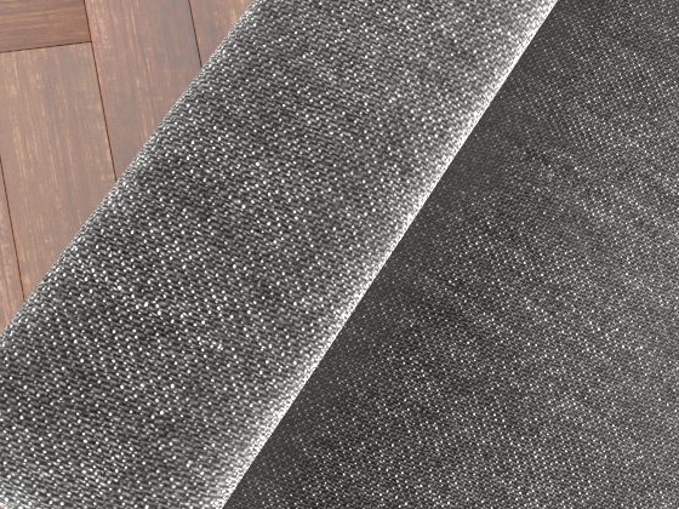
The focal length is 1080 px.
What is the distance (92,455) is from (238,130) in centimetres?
25

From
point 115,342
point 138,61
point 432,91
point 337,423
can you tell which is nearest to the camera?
point 115,342

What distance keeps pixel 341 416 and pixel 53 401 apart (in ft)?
1.24

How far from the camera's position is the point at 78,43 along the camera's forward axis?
4.74 ft

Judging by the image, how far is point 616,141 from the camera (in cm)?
115

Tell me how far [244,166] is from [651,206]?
0.53m

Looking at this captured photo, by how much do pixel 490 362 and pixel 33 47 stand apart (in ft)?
2.45

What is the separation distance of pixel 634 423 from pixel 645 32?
1.43 feet

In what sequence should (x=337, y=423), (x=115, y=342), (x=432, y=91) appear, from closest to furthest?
1. (x=115, y=342)
2. (x=432, y=91)
3. (x=337, y=423)

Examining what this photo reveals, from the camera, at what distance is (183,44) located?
1465mm

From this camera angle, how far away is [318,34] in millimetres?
826

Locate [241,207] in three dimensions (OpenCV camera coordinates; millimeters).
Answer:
(-71, -35, 803)

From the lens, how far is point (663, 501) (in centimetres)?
111

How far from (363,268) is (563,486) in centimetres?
41

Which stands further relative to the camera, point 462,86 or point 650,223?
point 650,223

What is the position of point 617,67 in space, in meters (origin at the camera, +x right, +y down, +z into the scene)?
(0.31, -0.21, 1.17)

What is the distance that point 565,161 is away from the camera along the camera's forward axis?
3.75ft

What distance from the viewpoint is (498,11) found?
0.86 m

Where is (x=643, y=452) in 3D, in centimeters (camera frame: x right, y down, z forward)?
(32, 21, 111)

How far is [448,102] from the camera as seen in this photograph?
0.84m

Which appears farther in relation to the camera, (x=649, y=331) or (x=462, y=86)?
(x=649, y=331)

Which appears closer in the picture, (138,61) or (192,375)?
(192,375)

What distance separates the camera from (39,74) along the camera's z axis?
4.69ft
